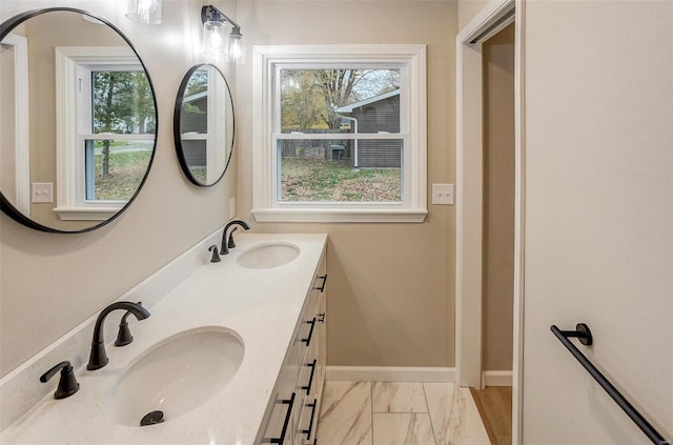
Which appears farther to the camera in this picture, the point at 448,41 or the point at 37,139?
the point at 448,41

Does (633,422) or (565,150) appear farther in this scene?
(565,150)

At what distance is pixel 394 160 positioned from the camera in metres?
2.48

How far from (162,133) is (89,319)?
2.49 feet

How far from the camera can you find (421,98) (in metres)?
2.34

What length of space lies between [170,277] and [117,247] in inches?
12.7

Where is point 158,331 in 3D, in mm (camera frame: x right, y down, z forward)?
(-536, 329, 1153)

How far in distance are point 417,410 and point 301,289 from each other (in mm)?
1276

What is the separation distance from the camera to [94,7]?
1.07m

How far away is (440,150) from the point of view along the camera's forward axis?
2.37 m

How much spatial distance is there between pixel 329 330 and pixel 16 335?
186cm

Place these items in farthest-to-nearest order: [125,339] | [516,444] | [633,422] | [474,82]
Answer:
[474,82] → [516,444] → [125,339] → [633,422]

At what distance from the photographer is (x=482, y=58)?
2221 millimetres

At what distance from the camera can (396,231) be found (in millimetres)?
2439

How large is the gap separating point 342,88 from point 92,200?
1.75 meters

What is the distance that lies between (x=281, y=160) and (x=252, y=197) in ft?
1.01

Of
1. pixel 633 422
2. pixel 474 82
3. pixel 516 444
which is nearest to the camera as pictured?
pixel 633 422

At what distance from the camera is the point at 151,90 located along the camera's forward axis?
138 cm

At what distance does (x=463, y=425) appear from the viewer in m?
2.08

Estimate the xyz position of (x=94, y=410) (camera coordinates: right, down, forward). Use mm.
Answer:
(-514, 399, 814)

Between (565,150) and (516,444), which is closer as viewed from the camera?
(565,150)

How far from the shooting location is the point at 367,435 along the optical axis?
2.01 metres

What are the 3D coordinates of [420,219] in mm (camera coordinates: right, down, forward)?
(525, -20, 2408)
